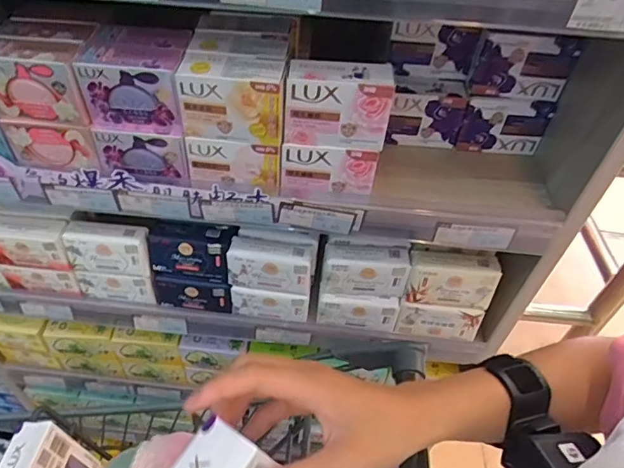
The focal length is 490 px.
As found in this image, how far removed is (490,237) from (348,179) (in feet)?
0.55

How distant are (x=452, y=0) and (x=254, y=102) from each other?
0.17 meters

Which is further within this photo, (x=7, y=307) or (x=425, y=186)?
(x=7, y=307)

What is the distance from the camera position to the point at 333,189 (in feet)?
1.61

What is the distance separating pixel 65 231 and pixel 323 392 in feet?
1.41

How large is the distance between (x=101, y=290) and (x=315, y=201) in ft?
1.11

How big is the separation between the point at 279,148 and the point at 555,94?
1.036ft

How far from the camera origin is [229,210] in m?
0.51

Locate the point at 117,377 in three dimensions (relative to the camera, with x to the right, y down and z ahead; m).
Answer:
(-0.331, 0.244, 0.813)

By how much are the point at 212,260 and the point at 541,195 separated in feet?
1.25

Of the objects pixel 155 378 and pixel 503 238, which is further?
pixel 155 378

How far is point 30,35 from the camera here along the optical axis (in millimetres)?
430

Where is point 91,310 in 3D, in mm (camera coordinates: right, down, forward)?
(-311, 108, 671)

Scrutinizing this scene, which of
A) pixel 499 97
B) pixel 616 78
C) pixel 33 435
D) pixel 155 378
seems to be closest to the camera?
pixel 33 435

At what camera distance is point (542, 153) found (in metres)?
0.58

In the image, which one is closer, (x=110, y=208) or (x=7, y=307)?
(x=110, y=208)

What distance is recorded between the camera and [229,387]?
274mm

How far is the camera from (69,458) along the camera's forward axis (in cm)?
45.6

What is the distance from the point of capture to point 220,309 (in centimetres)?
64.8

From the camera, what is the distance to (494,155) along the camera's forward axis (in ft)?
1.96

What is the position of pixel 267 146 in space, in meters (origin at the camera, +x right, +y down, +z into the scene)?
(-0.041, -0.081, 0.454)

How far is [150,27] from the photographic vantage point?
17.83 inches

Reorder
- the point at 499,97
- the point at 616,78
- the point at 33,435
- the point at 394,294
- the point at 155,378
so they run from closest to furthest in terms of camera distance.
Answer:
the point at 33,435 → the point at 616,78 → the point at 499,97 → the point at 394,294 → the point at 155,378
